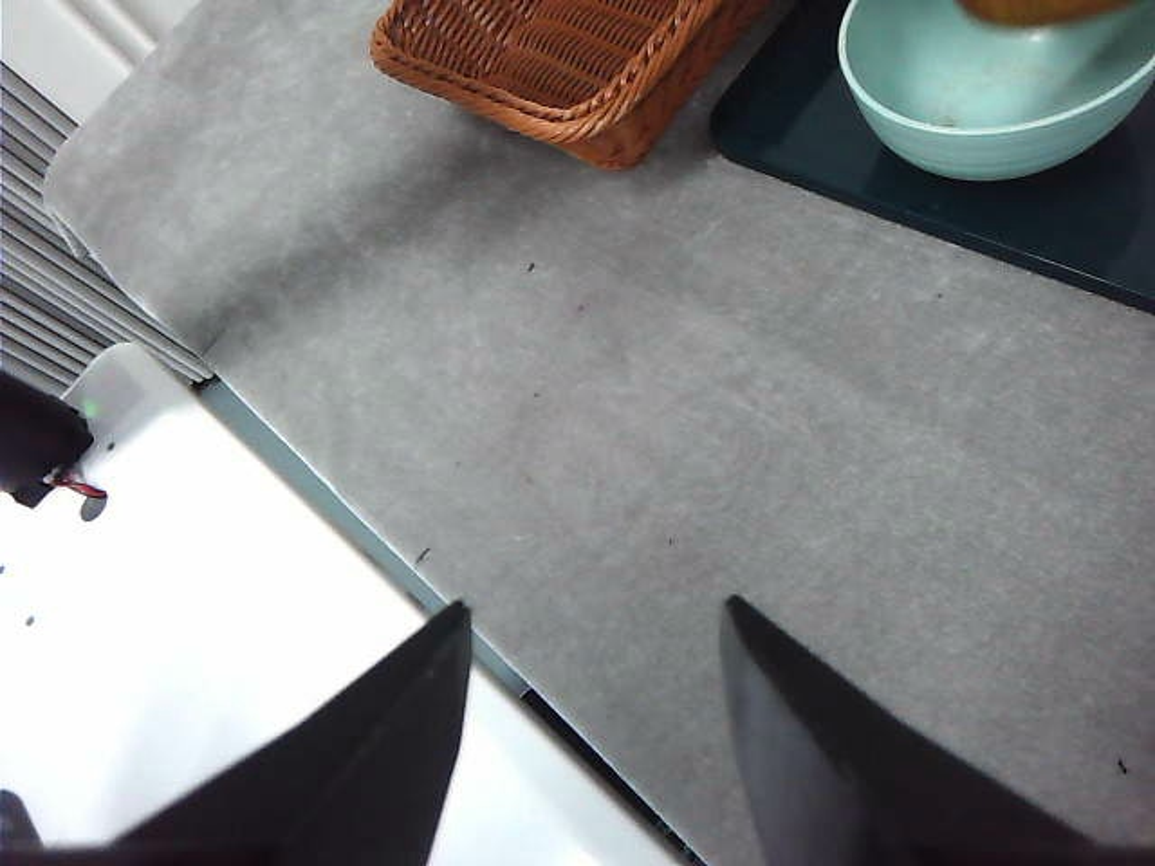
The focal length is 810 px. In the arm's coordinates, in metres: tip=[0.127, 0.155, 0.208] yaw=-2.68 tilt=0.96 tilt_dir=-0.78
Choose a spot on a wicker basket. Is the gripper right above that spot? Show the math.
Wicker basket: pixel (587, 76)
Spot straight below the gripper: (823, 776)
Error right in the picture: about -0.078 m
Error up in the picture: about 0.363 m
Picture right, in the arm's axes = (cos(yaw), sin(yaw)) = (cos(-2.68), sin(-2.68)) = (-0.895, -0.445)
Picture up, in the arm's axes = (-sin(yaw), cos(yaw)) = (0.445, -0.895)
Move = error right * picture right + error up * picture up = -0.078 * (-0.895, -0.445) + 0.363 * (0.445, -0.895) = (0.231, -0.290) m
Target = tip + move = (0.127, 0.155) + (0.231, -0.290) = (0.358, -0.135) m
Distance to move = sqrt(0.231^2 + (-0.290)^2) = 0.371 m
Lined up (within 0.02 m)? 0.371 >= 0.02, so no
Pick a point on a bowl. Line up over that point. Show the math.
Bowl: pixel (977, 100)
Spot straight below the gripper: (823, 776)
Error right in the picture: about 0.104 m
Error up in the picture: about 0.269 m
Picture right, in the arm's axes = (cos(yaw), sin(yaw)) = (cos(-2.68), sin(-2.68)) = (-0.895, -0.445)
Picture up, in the arm's axes = (-sin(yaw), cos(yaw)) = (0.445, -0.895)
Move = error right * picture right + error up * picture up = 0.104 * (-0.895, -0.445) + 0.269 * (0.445, -0.895) = (0.027, -0.287) m
Target = tip + move = (0.127, 0.155) + (0.027, -0.287) = (0.154, -0.132) m
Distance to move = sqrt(0.027^2 + (-0.287)^2) = 0.288 m
Lined up before moving (within 0.02 m)? 0.288 >= 0.02, so no
